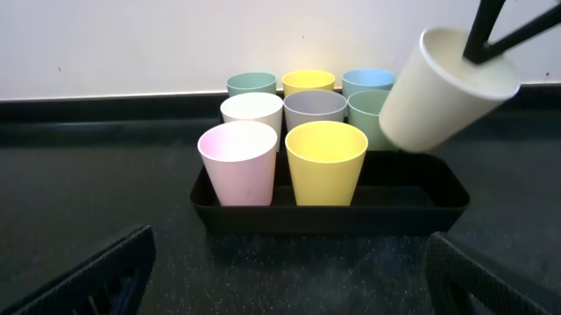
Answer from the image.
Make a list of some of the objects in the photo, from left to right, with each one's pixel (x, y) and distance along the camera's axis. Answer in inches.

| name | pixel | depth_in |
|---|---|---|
| pink cup | [238, 157] | 11.5 |
| green cup | [246, 82] | 16.7 |
| yellow cup | [295, 81] | 16.4 |
| gray cup | [306, 106] | 14.1 |
| yellow cup | [326, 158] | 11.6 |
| blue cup | [356, 80] | 16.3 |
| green cup | [364, 108] | 13.5 |
| black tray | [396, 193] | 12.5 |

